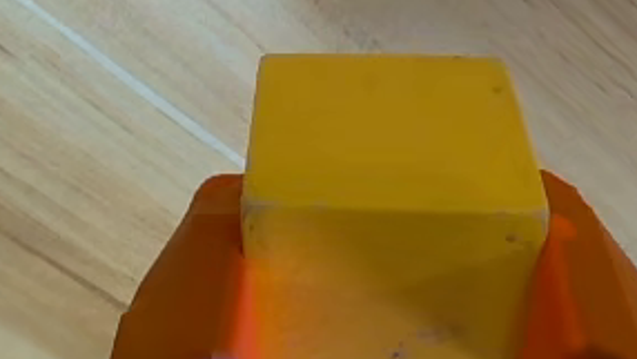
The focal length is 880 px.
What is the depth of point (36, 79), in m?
0.212
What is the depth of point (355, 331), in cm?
13.4
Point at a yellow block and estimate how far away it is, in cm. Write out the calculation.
Pixel: (393, 201)
Opposite edges: (243, 231), (544, 231)
Size in pixels = 544 - 243 = 301 px
Actual size ≈ 4.2 cm
Depth = focal length × actual size / size in pixels = 880 × 4.2 / 301 = 12.3 cm
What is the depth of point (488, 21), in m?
0.205
